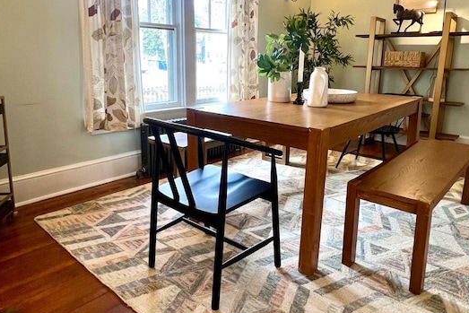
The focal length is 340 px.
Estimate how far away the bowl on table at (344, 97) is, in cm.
239.5
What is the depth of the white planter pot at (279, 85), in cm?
239.3
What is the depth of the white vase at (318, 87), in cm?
218.2
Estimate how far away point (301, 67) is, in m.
2.09
